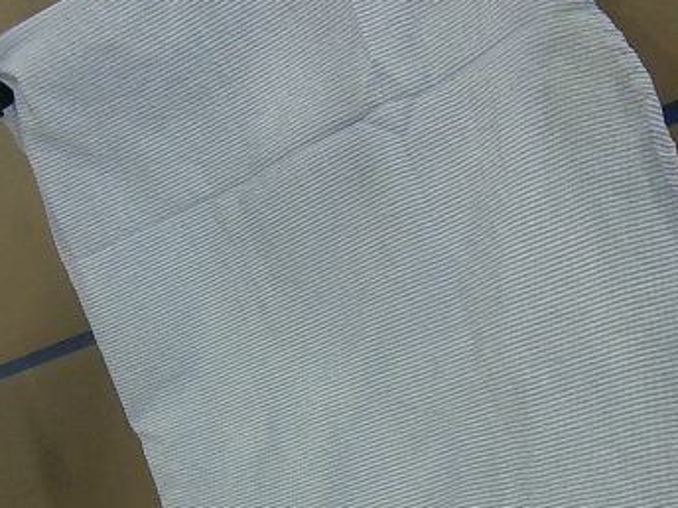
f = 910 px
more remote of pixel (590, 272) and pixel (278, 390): pixel (278, 390)
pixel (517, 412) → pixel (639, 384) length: 0.062 meters
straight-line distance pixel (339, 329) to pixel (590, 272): 0.143 meters
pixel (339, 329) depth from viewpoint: 0.494 meters
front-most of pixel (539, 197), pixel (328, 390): pixel (539, 197)
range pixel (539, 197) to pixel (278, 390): 0.187 meters
